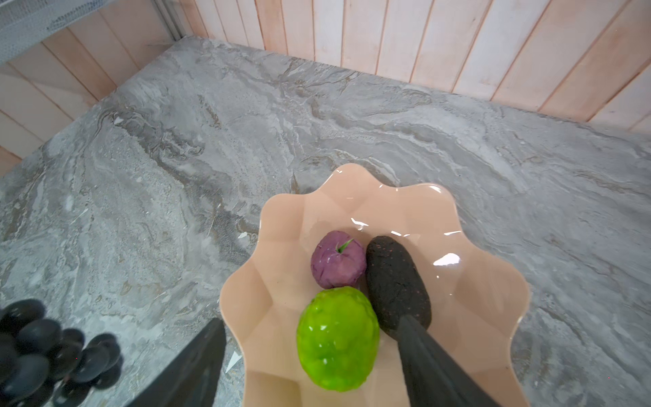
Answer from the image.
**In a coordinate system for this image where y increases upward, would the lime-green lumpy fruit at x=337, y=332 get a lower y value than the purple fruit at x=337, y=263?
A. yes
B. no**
A

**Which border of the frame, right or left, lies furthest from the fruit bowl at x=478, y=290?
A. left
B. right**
A

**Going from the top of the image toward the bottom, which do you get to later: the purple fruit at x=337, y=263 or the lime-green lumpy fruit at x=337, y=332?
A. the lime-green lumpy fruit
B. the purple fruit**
A

